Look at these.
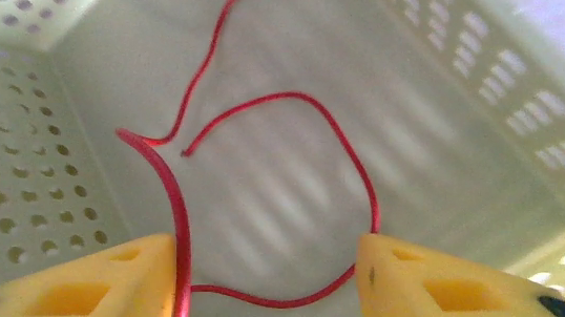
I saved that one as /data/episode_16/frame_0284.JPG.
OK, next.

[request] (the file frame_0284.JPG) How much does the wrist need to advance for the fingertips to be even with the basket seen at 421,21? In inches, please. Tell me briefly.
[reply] 3.9 inches ahead.
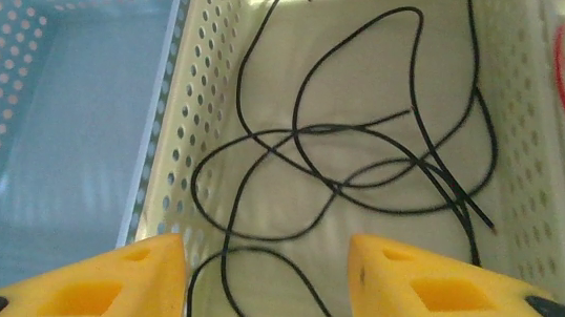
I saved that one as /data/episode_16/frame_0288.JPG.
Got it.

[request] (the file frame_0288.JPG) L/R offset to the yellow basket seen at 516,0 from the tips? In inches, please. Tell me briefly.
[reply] 5.7 inches to the right, approximately.
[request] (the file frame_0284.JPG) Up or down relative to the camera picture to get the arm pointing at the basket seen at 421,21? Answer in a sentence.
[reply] The gripper should go up.
